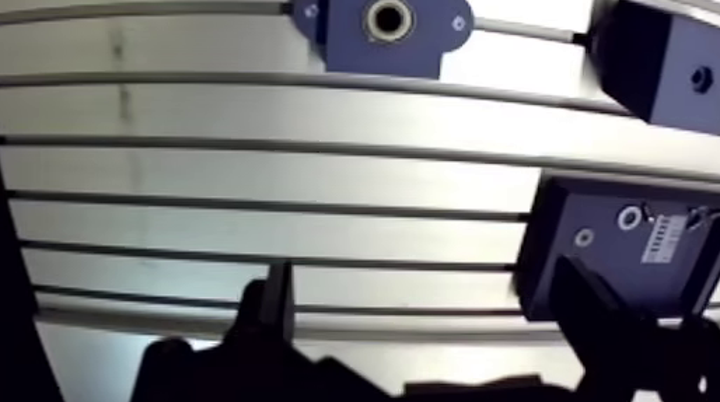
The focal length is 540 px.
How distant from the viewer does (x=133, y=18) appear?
33.1 cm

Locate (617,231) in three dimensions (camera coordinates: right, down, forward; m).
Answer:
(0.224, 0.026, 0.431)

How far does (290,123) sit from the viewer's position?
377 mm

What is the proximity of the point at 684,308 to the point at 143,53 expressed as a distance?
0.539 metres

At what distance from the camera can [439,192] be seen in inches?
16.15

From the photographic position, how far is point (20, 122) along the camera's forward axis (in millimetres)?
357

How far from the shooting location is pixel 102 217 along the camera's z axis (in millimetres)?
403

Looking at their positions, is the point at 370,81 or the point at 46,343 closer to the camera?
the point at 370,81

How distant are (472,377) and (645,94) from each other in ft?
1.028

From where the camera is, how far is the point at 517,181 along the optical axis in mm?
410

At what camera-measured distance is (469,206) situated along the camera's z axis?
16.41 inches

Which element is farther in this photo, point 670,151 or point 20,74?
point 670,151

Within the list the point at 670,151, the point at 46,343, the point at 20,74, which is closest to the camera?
the point at 20,74

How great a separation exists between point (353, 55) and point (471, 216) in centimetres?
16.9

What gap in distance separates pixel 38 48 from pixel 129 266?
199 mm

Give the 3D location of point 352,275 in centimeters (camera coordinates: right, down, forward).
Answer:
(-0.6, 6.1, 44.3)

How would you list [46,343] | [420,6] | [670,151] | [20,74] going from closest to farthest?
[420,6], [20,74], [670,151], [46,343]

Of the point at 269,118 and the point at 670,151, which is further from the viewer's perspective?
the point at 670,151

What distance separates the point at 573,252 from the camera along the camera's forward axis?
437mm

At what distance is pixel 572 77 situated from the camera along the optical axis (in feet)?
1.216

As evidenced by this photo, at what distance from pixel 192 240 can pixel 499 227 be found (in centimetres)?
24.9

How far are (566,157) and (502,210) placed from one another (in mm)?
68

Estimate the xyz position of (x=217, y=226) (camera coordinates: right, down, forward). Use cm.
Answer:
(-11.2, 2.0, 41.4)
